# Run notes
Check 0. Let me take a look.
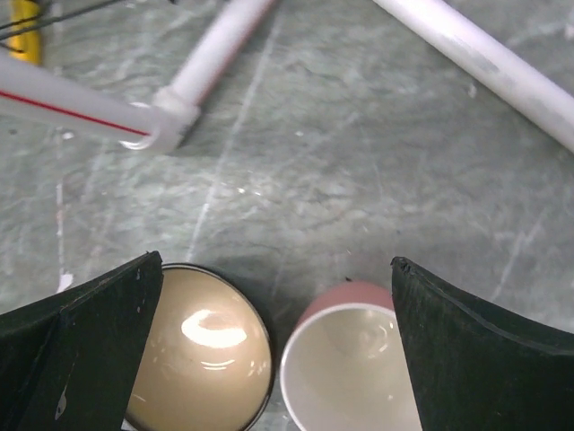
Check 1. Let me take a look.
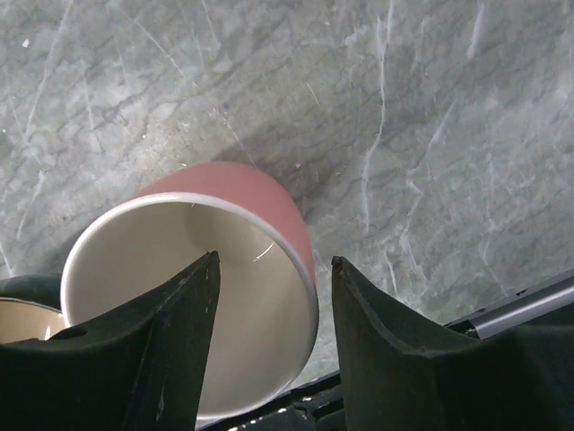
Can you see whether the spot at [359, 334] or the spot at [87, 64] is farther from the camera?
the spot at [87, 64]
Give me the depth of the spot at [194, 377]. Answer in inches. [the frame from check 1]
4.4 in
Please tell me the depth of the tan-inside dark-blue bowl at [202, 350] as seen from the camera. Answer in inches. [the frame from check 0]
12.2 in
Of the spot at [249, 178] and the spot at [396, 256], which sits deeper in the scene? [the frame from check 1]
the spot at [396, 256]
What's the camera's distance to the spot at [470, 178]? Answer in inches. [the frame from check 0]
11.1 in
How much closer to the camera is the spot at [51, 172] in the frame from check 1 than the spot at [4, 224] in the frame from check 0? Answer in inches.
5.2 in
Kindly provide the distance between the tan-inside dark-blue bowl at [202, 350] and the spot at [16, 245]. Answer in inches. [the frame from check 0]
7.8 in
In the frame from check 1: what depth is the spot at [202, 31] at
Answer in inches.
7.6 in
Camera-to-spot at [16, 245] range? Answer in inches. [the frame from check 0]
13.7 in
